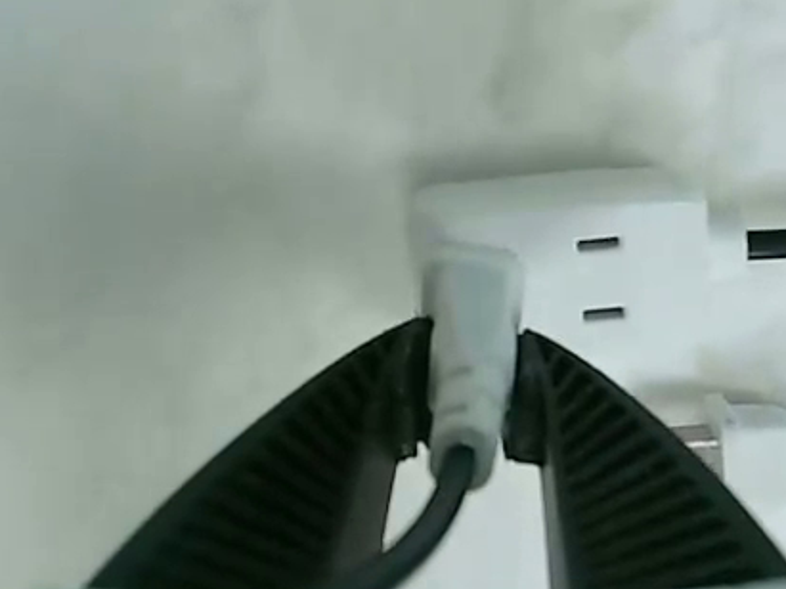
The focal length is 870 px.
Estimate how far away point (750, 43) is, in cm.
14.7
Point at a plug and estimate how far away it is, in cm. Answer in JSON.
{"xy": [465, 306], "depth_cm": 12.8}
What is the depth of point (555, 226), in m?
0.144
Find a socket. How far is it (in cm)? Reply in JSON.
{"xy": [588, 230], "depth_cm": 14.5}
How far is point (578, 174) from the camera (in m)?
0.150
